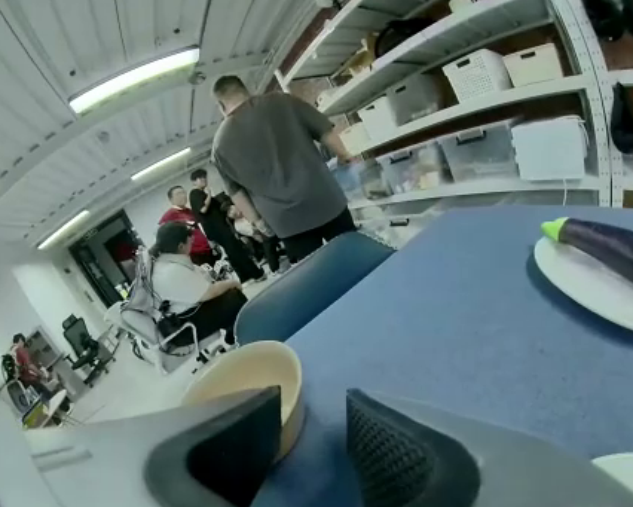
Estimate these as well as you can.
| tan bowl position in the image | (248,381) |
| the spot at (470,223) depth | 0.33 m |
| further back: the spot at (141,344) or the spot at (440,375) | the spot at (141,344) |
